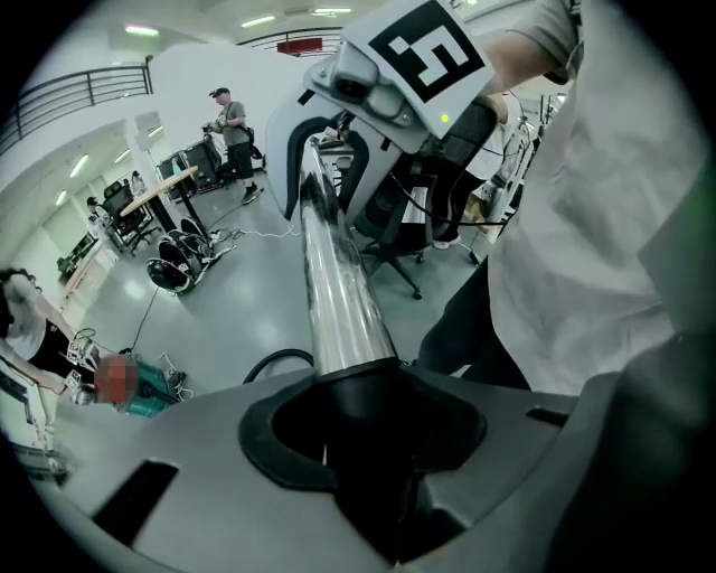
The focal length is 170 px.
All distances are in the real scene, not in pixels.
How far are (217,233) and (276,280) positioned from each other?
1.21 meters

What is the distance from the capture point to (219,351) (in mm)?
828

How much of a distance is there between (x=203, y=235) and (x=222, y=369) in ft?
4.05

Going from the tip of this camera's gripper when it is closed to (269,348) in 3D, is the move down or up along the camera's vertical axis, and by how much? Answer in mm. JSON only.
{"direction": "down", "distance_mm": 321}

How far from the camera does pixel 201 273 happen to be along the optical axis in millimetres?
1194

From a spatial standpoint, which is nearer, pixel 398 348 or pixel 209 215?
pixel 398 348

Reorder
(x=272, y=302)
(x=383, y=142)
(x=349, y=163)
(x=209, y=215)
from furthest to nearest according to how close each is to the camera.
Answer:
(x=209, y=215), (x=272, y=302), (x=349, y=163), (x=383, y=142)

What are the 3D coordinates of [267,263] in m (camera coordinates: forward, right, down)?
(1.305, -0.754, -0.168)

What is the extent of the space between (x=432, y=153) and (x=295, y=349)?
112.6 centimetres

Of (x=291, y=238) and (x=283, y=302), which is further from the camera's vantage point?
(x=291, y=238)

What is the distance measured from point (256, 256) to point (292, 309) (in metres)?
0.70

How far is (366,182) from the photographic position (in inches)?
5.29

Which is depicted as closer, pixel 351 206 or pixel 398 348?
pixel 351 206

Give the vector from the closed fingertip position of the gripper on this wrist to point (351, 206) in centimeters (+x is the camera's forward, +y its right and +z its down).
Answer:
(3.7, -1.4, -12.4)

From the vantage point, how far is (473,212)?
1.99 m

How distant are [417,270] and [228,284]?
1.51 metres

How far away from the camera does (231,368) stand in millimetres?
778

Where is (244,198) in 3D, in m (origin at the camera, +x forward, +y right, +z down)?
(2.224, -1.811, -1.354)

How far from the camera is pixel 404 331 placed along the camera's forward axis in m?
0.97

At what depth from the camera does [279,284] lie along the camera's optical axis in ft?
3.83

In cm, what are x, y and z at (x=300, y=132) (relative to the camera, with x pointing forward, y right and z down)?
(9.6, -4.3, -11.2)

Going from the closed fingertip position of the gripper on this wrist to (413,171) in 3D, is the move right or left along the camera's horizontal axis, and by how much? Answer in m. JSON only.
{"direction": "right", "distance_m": 0.208}

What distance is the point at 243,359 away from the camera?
818mm

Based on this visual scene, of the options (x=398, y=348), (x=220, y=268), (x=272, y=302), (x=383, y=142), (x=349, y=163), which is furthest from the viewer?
(x=220, y=268)

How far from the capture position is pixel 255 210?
1.91 m

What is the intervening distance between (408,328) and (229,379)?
108.7 cm

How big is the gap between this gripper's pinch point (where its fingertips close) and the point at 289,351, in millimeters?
916
